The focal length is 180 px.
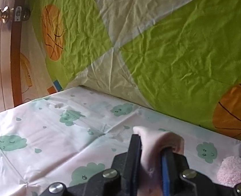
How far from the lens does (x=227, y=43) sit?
26.1 centimetres

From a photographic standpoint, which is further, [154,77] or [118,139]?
[154,77]

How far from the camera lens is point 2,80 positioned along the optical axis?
2.043 ft

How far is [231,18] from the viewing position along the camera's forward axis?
0.795ft

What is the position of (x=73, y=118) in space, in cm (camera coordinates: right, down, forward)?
(-9.8, 4.2, 35.2)

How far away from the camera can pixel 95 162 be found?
0.25 metres

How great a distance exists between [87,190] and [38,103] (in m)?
0.37

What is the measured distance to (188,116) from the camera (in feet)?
1.19

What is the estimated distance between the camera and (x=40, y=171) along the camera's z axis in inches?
8.32

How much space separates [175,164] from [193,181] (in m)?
0.02

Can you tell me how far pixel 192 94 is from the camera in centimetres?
33.1

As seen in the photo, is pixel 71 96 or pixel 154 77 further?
pixel 71 96

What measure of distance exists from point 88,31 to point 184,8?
23.8 cm

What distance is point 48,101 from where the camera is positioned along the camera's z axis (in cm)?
40.3

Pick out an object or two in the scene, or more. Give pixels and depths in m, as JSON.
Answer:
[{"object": "table", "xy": [11, 172], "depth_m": 0.194}, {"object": "soft pink puff", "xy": [155, 187], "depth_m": 0.090}]

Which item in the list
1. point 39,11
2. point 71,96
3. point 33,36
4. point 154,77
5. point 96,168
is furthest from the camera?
point 33,36

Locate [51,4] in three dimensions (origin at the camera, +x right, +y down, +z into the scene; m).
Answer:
(-0.223, -0.278, 0.455)

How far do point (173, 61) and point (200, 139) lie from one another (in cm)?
17.2
